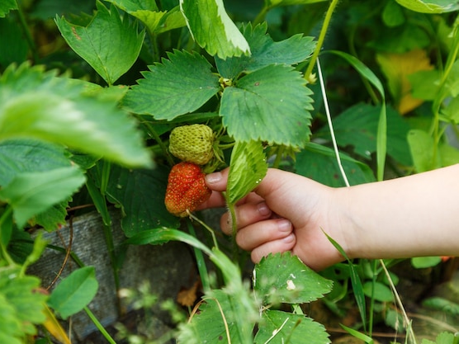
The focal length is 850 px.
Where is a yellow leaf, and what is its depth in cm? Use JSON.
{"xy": [400, 74], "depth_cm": 70.3}
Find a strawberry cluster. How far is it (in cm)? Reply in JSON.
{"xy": [189, 168], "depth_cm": 50.3}
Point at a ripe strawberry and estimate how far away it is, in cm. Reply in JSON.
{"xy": [186, 189], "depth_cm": 50.6}
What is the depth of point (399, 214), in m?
0.520
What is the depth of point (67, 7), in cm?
72.0
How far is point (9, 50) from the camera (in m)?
0.630
